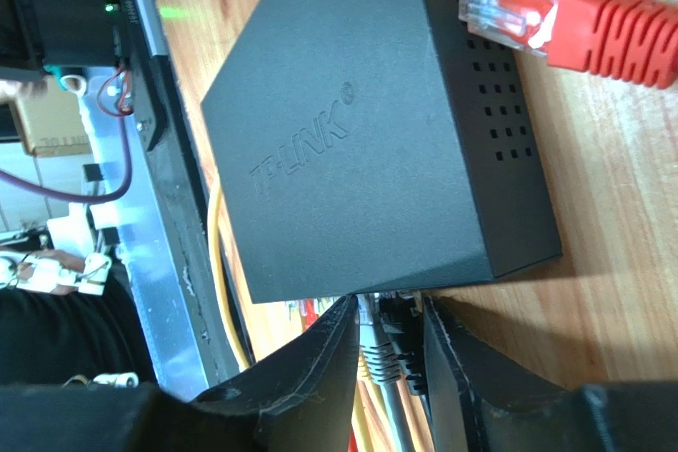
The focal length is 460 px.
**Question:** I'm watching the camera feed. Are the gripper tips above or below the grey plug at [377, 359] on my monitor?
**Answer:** Above.

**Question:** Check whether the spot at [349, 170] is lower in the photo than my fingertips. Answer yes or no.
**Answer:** No.

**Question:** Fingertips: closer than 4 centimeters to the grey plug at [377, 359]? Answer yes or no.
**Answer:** Yes.

